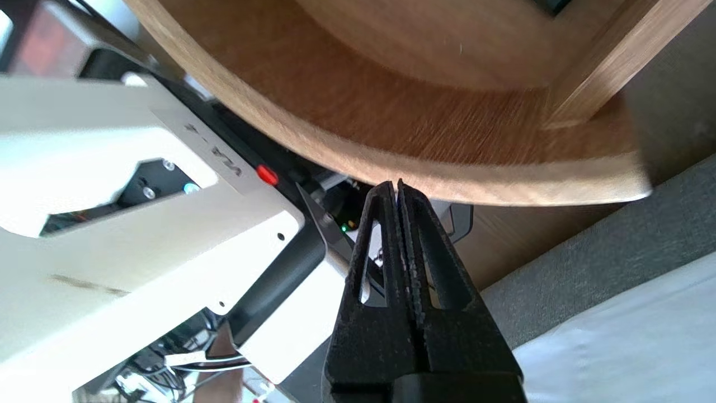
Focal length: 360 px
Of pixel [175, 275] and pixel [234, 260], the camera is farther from pixel [234, 260].
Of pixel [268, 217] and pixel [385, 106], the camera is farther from pixel [268, 217].
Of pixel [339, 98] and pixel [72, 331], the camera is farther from pixel [339, 98].
